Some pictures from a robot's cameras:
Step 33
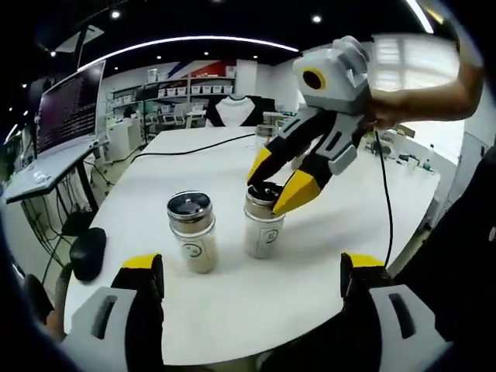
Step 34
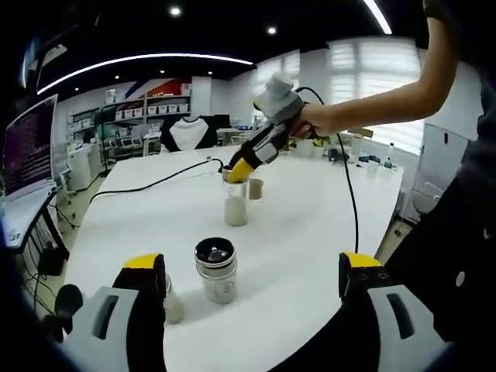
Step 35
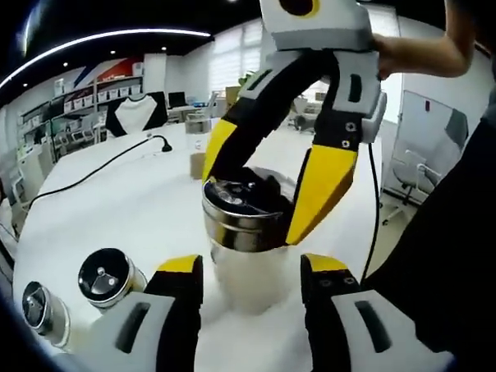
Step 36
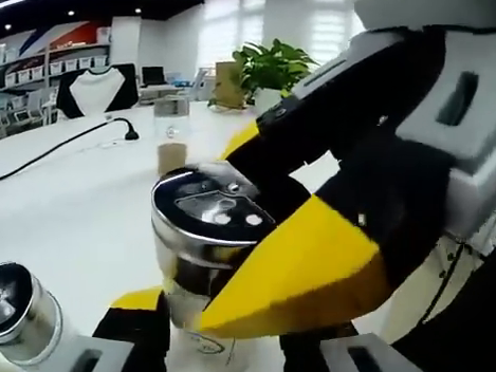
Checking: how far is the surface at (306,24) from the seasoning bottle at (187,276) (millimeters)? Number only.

2964

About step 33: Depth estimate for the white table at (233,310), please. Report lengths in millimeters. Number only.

128

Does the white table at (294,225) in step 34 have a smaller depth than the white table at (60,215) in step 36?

Nope

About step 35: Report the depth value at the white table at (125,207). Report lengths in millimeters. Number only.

255

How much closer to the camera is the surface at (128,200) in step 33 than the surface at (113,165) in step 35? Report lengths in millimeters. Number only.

150

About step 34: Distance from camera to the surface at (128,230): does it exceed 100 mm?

Yep

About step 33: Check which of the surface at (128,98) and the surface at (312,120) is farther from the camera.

surface at (128,98)

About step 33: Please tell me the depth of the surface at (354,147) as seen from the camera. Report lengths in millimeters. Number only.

126

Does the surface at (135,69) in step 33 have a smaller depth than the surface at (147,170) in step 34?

Nope

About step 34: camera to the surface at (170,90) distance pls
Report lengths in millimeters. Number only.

3838

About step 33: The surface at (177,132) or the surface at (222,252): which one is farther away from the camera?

surface at (177,132)

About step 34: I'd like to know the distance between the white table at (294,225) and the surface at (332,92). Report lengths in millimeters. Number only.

2757

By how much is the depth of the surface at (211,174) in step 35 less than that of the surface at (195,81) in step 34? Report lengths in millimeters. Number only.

3979

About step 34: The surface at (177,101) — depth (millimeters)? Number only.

4008

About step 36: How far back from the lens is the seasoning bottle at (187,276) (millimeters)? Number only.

67

